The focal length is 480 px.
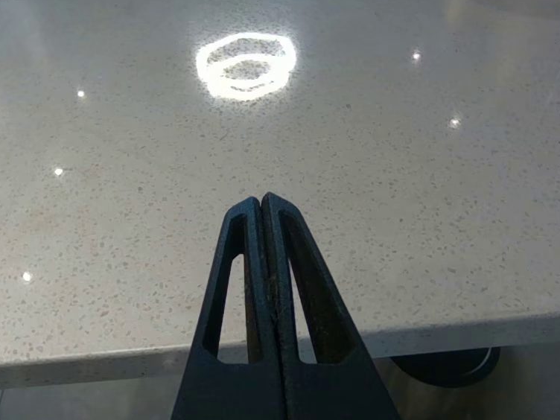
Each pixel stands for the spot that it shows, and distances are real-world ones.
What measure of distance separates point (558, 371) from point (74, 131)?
0.78m

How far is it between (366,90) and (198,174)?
0.19 meters

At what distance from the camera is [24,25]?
61.7 cm

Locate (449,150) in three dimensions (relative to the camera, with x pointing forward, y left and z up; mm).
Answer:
(414, -137, 48)

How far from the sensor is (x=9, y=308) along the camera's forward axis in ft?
1.03

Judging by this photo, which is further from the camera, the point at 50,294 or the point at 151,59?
the point at 151,59

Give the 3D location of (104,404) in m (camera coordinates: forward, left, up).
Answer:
(1.080, 0.420, -0.467)

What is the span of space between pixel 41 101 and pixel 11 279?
238 mm

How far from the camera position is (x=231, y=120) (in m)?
0.45

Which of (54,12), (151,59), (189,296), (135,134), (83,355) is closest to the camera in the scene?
(83,355)

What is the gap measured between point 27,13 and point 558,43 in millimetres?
651

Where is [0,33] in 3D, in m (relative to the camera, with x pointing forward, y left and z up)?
(0.604, 0.372, 0.235)

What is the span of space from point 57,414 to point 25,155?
2.892 ft

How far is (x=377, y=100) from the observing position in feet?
1.53

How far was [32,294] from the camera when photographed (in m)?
0.32

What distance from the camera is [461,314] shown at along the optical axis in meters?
0.31

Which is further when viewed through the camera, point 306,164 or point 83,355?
point 306,164

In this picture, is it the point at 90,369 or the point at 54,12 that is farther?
the point at 54,12

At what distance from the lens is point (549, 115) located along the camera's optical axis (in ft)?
1.45

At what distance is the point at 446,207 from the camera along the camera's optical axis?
0.37 m

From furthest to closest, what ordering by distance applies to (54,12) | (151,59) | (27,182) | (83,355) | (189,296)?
(54,12), (151,59), (27,182), (189,296), (83,355)

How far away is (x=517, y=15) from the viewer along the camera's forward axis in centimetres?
56.4

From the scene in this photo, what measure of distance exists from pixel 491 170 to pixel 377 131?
0.10m
